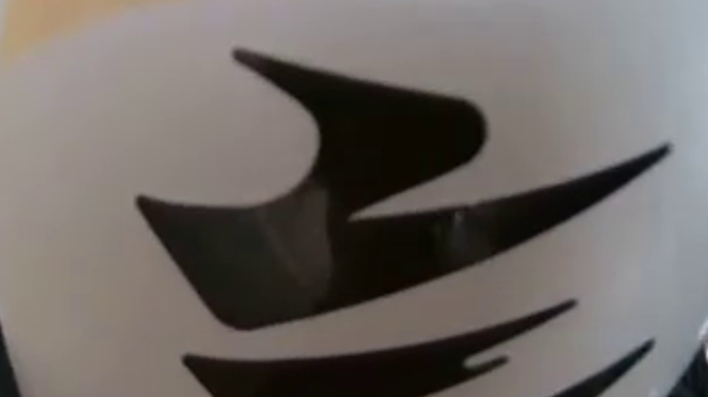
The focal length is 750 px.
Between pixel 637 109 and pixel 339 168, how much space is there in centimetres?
2.1

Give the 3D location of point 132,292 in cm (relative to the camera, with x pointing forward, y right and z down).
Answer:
(5.8, -1.8, 0.7)

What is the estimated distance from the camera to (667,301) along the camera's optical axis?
63mm

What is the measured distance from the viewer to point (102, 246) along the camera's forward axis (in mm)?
57

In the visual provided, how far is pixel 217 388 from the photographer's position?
6.1 centimetres

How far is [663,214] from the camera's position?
0.060 metres

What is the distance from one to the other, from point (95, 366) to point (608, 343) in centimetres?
4.2

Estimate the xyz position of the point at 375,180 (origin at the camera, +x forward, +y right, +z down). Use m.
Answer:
(0.054, 0.001, -0.001)

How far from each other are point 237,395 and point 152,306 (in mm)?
10

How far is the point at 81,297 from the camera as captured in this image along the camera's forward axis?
0.059 metres

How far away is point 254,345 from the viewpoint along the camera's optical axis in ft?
0.193

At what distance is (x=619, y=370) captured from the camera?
0.065 metres

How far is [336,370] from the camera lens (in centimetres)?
6.0

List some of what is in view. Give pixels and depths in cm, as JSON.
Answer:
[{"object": "white bottle", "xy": [394, 290], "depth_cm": 5.8}]

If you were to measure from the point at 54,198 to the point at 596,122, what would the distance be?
0.040 meters
